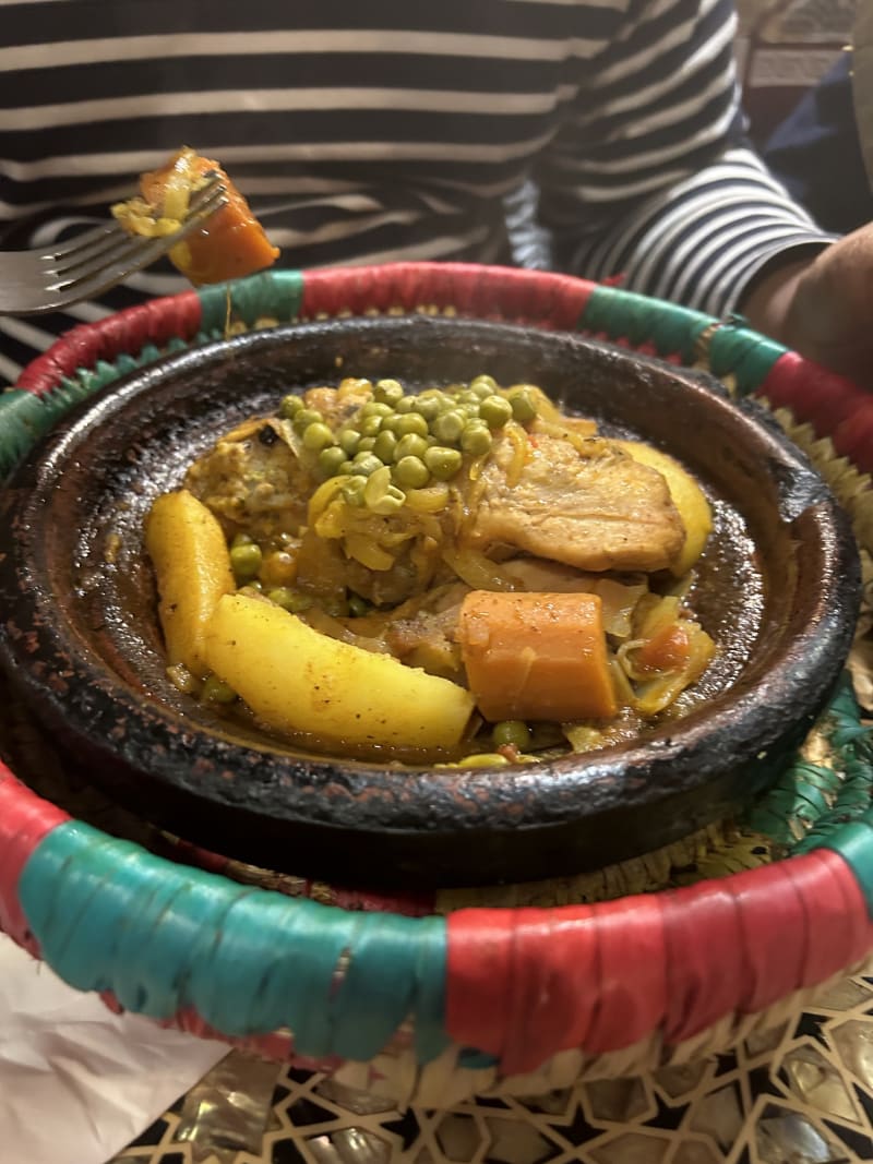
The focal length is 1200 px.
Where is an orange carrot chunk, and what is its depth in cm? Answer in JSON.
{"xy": [537, 656], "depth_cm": 34.9}
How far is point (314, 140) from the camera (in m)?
0.59
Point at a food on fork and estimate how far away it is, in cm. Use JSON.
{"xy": [216, 232], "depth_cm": 42.0}
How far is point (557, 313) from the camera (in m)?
0.57
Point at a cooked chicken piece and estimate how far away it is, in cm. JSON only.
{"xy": [577, 506], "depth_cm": 38.7}
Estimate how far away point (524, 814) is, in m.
0.31
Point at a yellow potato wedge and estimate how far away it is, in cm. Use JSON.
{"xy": [330, 682], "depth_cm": 35.3}
